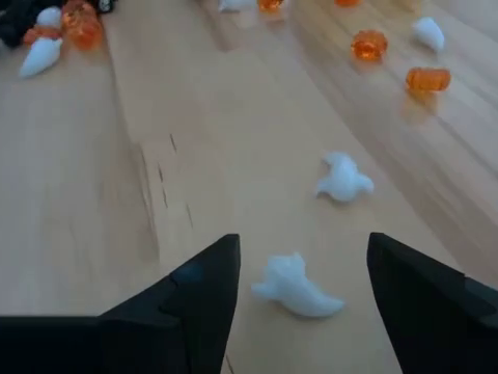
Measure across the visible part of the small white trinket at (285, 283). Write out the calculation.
Physical span ≈ 2.7 cm
Opposite edges: (267, 264), (316, 316)
Apparent span = √((316 - 267)² + (316 - 264)²) = 71 px
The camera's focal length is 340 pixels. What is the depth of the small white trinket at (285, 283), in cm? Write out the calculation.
Distance from the camera = focal length · physical span / apparent span = 340 · 2.7 / 71 = 12.9 cm
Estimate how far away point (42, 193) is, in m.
0.159
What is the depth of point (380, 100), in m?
0.200
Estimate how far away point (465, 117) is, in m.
0.191
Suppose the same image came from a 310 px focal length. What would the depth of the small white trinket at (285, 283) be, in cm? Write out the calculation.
Distance from the camera = focal length · physical span / apparent span = 310 · 2.7 / 71 = 11.8 cm
